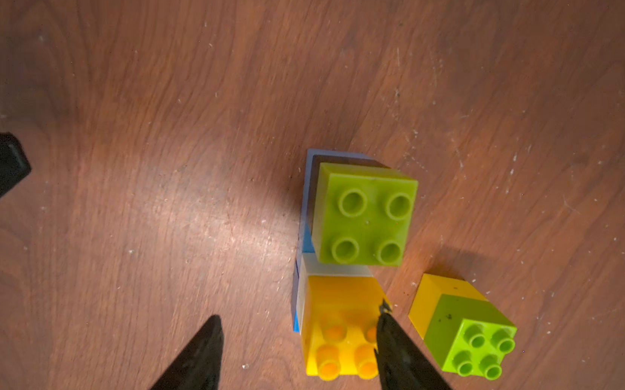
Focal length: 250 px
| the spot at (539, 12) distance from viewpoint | 5 inches |
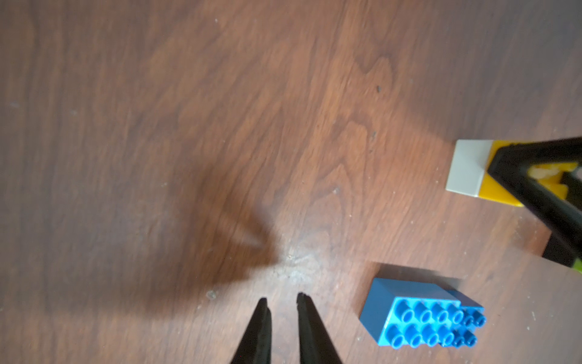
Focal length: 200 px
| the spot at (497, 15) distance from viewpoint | 5 inches |
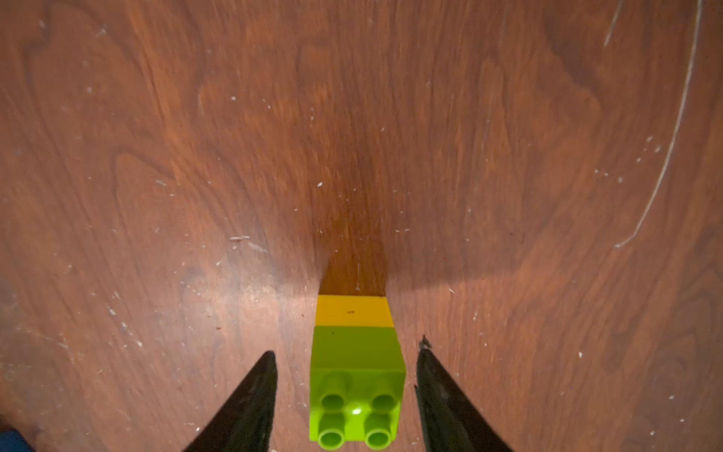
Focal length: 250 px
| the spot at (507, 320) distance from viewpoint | 5 inches |
